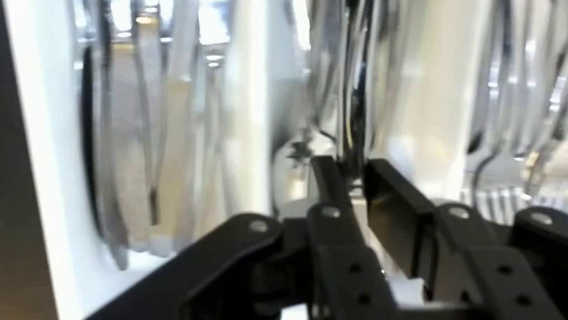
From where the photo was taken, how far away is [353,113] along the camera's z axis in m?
0.262

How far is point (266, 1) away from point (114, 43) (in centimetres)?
7.4

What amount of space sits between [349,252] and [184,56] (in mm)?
164

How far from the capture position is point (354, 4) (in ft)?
0.795

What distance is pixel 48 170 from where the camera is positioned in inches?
9.06

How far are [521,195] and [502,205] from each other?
0.035ft

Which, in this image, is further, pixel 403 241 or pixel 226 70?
pixel 226 70

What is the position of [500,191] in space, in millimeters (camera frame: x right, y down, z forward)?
(116, 17, 281)

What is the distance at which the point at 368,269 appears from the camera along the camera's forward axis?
0.099 m

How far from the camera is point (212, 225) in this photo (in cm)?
27.4

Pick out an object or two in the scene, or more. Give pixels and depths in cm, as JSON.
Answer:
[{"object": "knife", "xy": [360, 97], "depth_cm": 26.0}]

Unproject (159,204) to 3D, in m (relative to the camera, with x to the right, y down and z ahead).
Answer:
(-0.065, 0.023, 0.268)

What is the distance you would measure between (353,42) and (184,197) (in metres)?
0.116

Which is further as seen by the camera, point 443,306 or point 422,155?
point 422,155

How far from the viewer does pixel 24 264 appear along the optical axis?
11.01 inches

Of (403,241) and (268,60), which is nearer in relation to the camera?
(403,241)

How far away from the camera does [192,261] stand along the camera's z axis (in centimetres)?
10.7

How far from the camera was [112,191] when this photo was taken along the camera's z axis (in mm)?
258
